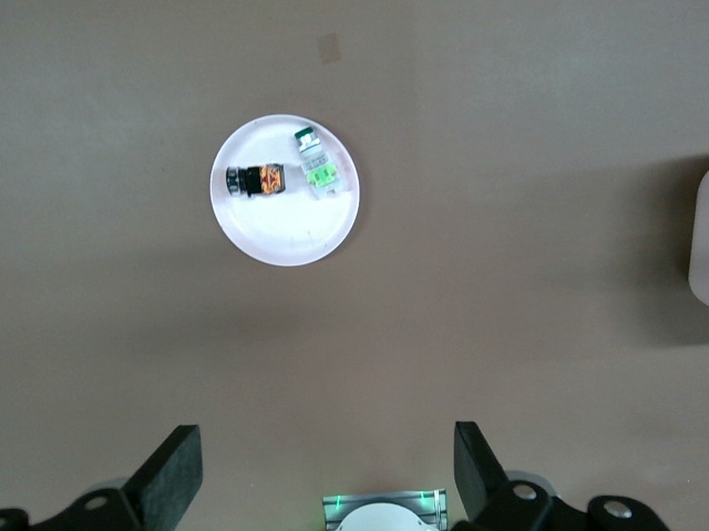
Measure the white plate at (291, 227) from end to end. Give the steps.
Real size ≈ 18.5 cm
Endpoints: (285, 115), (285, 264)
Size in pixels = 264 − 115 = 149 px
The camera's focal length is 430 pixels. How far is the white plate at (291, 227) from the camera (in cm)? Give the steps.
Depth = focal length × real size / size in pixels = 430 × 18.5 / 149 = 53.4 cm
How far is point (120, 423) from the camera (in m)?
0.646
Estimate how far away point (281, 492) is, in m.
0.674
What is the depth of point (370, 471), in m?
0.659
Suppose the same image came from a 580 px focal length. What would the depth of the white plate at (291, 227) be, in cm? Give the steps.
Depth = focal length × real size / size in pixels = 580 × 18.5 / 149 = 72.0 cm
